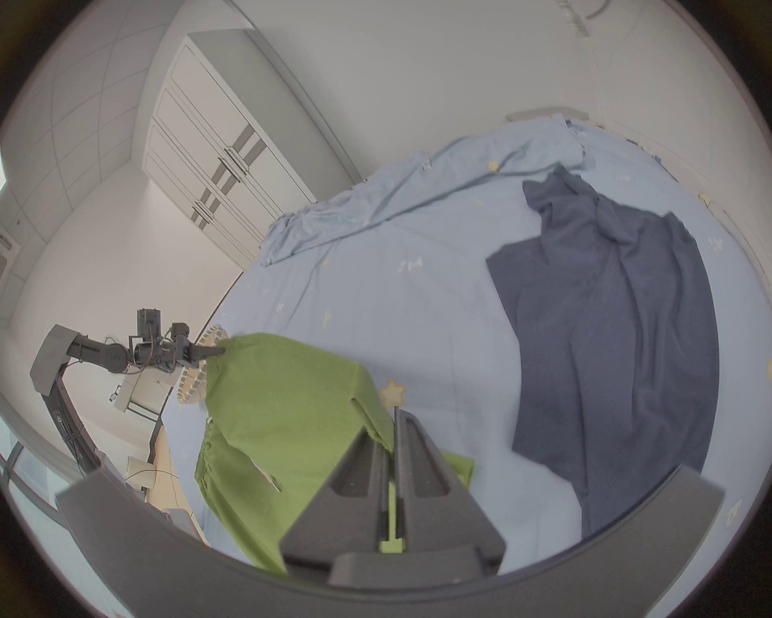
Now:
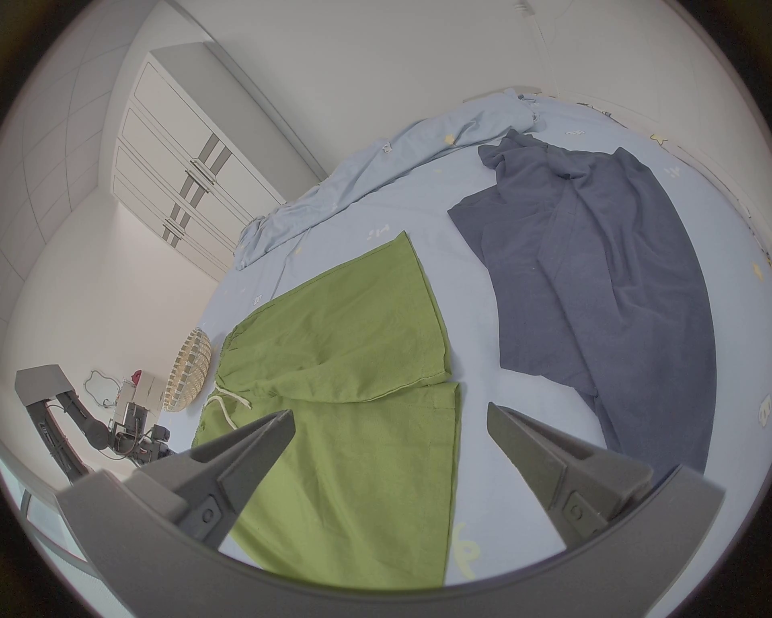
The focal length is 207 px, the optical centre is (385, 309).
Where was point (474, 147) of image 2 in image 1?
[518, 180]
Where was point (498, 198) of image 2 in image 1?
[541, 254]
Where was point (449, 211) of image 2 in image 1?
[487, 260]
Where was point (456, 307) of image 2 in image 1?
[480, 377]
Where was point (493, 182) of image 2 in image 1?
[537, 232]
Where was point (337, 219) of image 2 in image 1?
[367, 235]
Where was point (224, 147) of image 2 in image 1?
[259, 140]
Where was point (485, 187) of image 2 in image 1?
[528, 236]
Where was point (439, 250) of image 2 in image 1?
[472, 304]
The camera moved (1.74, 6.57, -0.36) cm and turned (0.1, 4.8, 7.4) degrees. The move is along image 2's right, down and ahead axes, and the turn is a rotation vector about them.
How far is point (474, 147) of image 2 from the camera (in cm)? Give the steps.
In image 1: (518, 180)
Lens distortion: too large to triangulate
Estimated depth: about 42.7 cm
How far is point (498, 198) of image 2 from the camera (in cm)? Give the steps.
In image 1: (541, 254)
Lens distortion: too large to triangulate
Estimated depth: about 27.4 cm
